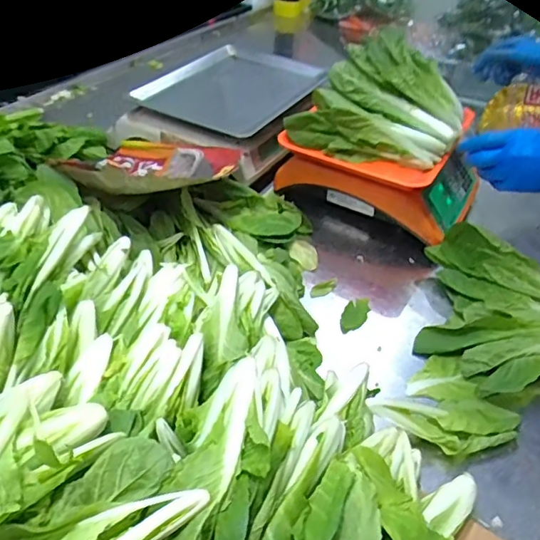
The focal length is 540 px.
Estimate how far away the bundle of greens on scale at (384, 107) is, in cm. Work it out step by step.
Endpoints: (401, 29), (300, 146)
Physical size ≈ 22.1 cm
Apparent size = √((401 - 300)² + (146 - 29)²) = 155 px
Depth = focal length × physical size / apparent size = 540 × 22.1 / 155 = 77.0 cm
